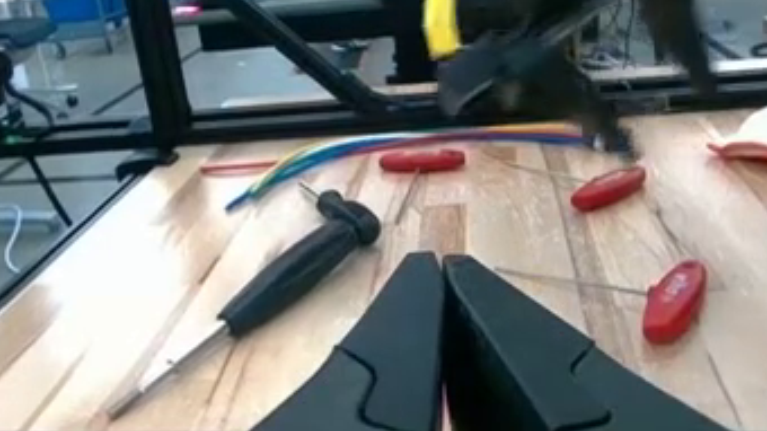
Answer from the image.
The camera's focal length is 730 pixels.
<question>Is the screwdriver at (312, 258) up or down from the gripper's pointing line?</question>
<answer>Shift down.</answer>
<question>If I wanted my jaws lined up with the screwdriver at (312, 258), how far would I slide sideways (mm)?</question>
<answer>Something like 48 mm to the left.</answer>
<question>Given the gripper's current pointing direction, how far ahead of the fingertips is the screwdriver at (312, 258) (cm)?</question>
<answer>That'd be 33.7 cm.</answer>
